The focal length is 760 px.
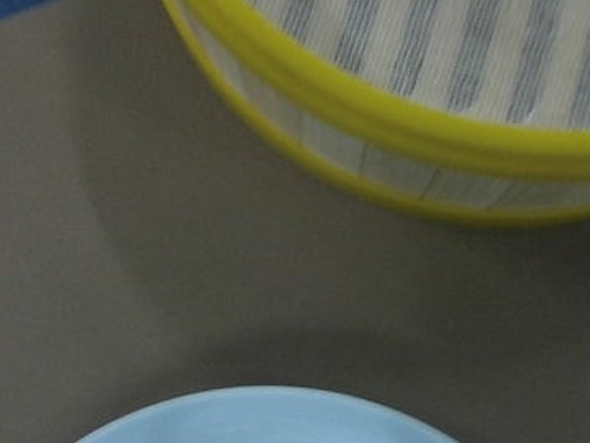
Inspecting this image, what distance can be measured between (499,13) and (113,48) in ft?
0.373

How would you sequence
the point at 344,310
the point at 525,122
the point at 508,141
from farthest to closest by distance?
the point at 344,310 → the point at 525,122 → the point at 508,141

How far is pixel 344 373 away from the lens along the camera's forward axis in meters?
0.217

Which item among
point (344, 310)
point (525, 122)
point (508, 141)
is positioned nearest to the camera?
point (508, 141)

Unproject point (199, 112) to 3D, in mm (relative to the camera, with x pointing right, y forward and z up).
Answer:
(-29, 233, 33)

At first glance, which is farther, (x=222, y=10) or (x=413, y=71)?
(x=413, y=71)

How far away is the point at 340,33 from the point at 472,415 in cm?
11.3

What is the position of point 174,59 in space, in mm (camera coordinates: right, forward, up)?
(-36, 236, 49)

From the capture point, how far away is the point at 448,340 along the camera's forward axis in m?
0.218

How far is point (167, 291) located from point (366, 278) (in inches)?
2.30

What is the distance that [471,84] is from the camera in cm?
20.4

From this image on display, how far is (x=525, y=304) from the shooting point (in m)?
0.219

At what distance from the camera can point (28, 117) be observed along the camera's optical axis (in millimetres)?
234

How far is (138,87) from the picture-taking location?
0.771 feet

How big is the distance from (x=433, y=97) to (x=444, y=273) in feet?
0.168

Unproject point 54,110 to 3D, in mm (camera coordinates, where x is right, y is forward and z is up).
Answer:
(-73, 235, 33)

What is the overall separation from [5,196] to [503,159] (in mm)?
148

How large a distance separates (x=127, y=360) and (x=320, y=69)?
109 mm

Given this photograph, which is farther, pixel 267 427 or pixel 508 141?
pixel 267 427

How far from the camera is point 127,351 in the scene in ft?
0.724

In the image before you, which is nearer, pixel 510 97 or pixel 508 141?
pixel 508 141

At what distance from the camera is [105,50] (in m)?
0.237

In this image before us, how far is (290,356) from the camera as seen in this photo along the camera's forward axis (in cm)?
21.9
